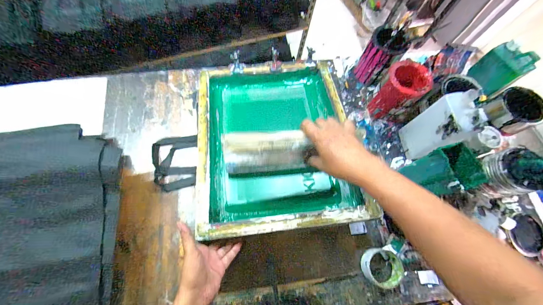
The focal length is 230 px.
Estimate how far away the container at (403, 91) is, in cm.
64.5
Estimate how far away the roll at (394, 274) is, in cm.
55.9
